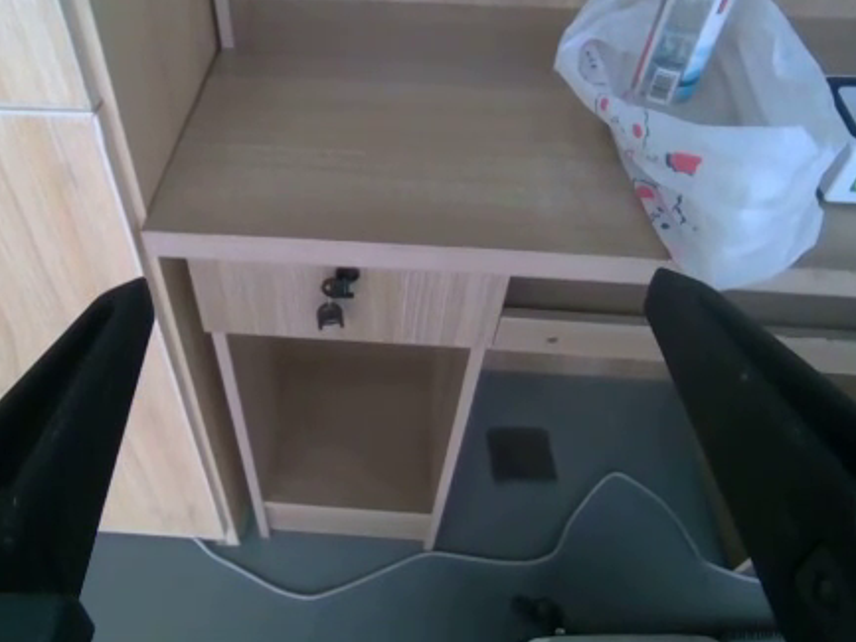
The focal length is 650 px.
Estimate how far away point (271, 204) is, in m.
0.54
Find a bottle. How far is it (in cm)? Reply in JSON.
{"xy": [698, 2], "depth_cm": 52.0}
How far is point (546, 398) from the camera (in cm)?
114.3
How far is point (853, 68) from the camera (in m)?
0.69
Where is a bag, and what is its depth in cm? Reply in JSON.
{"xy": [728, 157], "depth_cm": 42.9}
